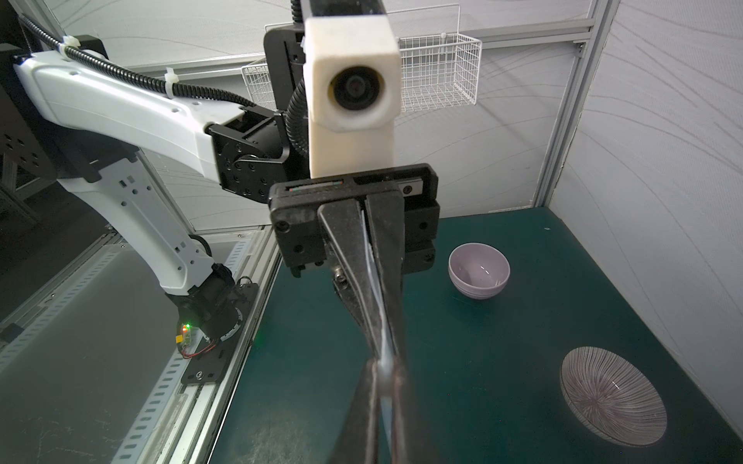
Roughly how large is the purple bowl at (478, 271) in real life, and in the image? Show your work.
Actual size ~ 12.3 cm
Edges: (448, 271), (510, 271)
Size in pixels = 510 - 448 = 62 px
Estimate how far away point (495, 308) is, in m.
0.524
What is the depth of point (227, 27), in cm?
51.5
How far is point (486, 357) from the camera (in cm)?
45.4
